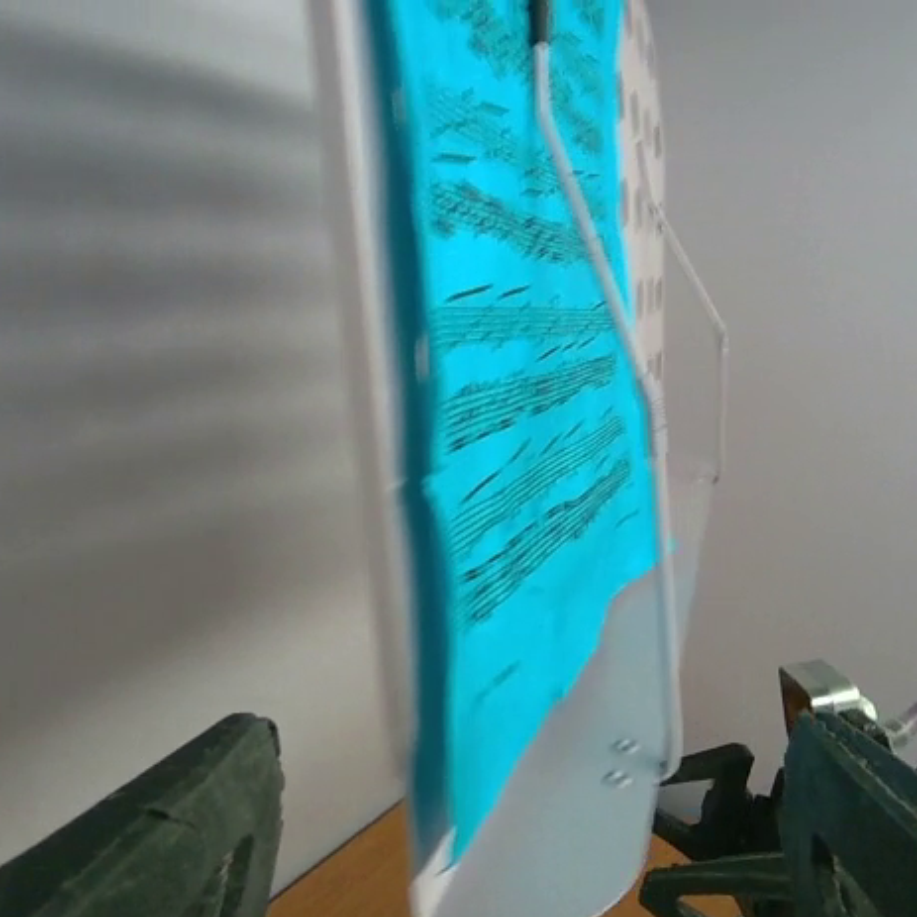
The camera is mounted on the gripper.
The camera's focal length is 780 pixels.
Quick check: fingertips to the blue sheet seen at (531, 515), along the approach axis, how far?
3.5 inches
